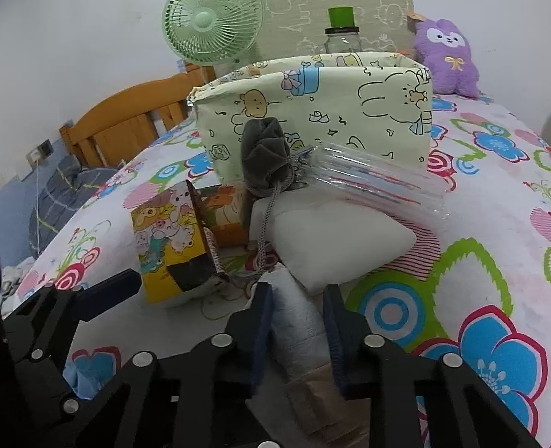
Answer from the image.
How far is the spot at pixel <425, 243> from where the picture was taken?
14.8cm
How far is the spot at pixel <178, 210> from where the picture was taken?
15.8cm
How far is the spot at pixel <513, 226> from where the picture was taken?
13.4cm
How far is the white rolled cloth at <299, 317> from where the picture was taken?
11.6cm
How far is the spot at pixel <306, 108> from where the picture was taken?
18.0cm
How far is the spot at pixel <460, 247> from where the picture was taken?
13.8cm
